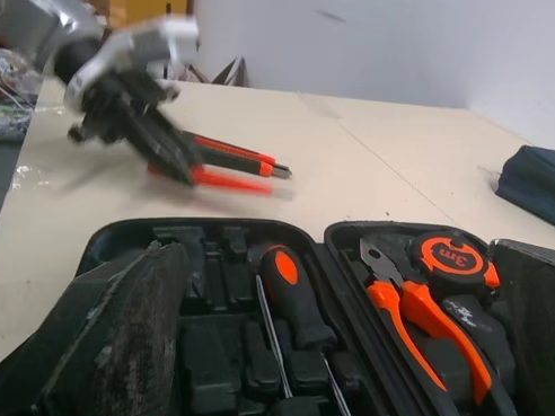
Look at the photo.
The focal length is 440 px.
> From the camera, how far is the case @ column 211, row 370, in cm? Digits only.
20.6
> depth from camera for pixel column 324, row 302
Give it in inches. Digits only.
10.2
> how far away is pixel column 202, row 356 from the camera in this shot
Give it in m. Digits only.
0.212
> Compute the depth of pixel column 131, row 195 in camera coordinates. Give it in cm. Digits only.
36.7
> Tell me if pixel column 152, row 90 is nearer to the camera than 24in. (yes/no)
yes
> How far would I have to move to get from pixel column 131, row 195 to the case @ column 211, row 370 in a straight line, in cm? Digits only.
20.2
